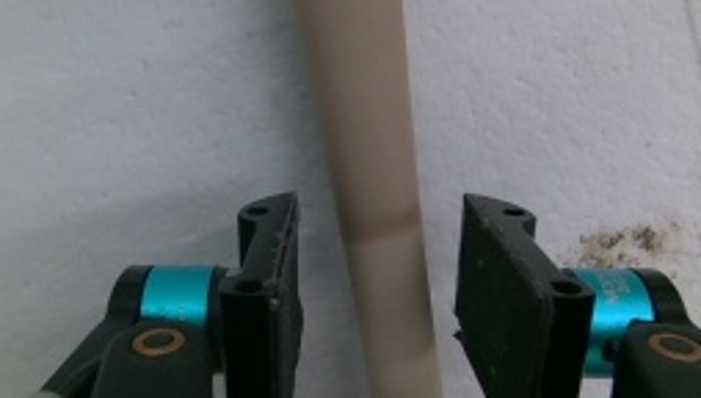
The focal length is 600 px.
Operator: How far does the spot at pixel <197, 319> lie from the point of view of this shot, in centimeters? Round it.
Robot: roughly 7 cm
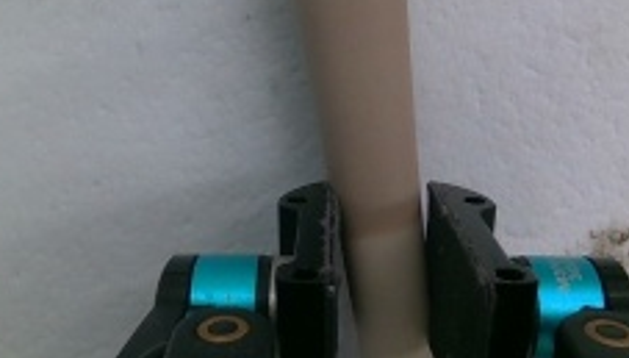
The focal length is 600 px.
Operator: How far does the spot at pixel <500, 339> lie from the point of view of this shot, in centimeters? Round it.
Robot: roughly 7 cm
